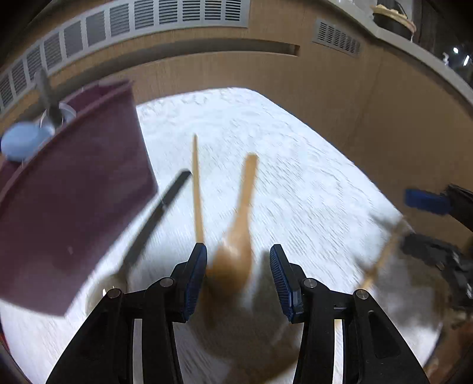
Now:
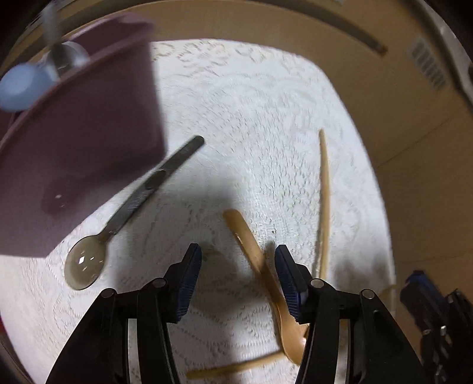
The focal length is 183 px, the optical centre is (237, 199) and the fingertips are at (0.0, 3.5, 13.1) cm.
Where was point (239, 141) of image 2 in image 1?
[212, 163]
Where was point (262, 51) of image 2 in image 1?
[202, 95]
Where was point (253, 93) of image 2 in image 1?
[209, 127]
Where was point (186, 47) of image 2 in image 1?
[143, 111]
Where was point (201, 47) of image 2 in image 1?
[155, 107]
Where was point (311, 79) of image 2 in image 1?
[249, 100]
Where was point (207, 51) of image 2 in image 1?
[160, 109]
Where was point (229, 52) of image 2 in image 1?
[178, 104]
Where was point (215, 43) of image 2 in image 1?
[165, 101]
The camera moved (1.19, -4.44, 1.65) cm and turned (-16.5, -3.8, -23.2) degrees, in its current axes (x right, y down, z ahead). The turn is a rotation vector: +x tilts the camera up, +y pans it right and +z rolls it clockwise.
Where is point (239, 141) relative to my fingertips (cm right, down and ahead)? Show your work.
In image 1: (212, 163)
Lens distortion: small
With the camera's turn undone = (212, 163) rotated by (16.5, 3.8, 23.2) degrees = (251, 99)
Disparity in y = 99 − 141 = -42 px
Pixels from centre = 99 − 199 = -100 px
Depth = (focal length × move down − pixels from centre × move ahead) ÷ disparity = (183 × (-4.44) − (-100) × 1.65) ÷ (-42) = (-812.52 − (-165)) ÷ (-42) = -647.52 ÷ (-42) = 15.4 cm
Right of the camera ≈ 0.2 cm
Down from the camera ≈ -5.1 cm
Offset = (right, down, depth) − fingertips = (0.2, -5.1, 15.4) − (0.0, 3.5, 13.1) = (0.2, -8.6, 2.3) cm
Is that point where the fingertips would close? no
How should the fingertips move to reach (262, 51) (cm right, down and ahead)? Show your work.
In image 1: (202, 95)
Lens distortion: too large to triangulate
Depth ≈ 19.8 cm
Right of the camera ≈ 3.6 cm
Down from the camera ≈ -21.5 cm
Offset = (right, down, depth) − fingertips = (3.6, -21.5, 19.8) − (0.0, 3.5, 13.1) = (3.6, -25.0, 6.7) cm
Is that point where the fingertips would close? no
